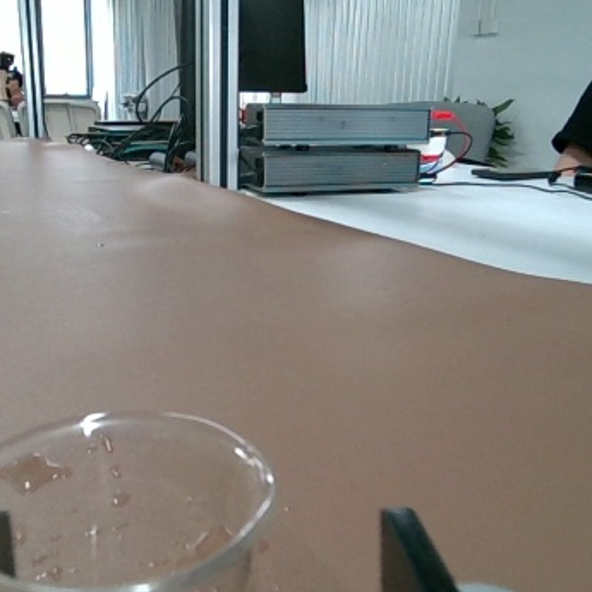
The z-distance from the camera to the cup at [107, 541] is 16.2cm.
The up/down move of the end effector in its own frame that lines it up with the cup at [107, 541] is 0.5cm down.
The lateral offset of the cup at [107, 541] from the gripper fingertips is 2.2cm left.
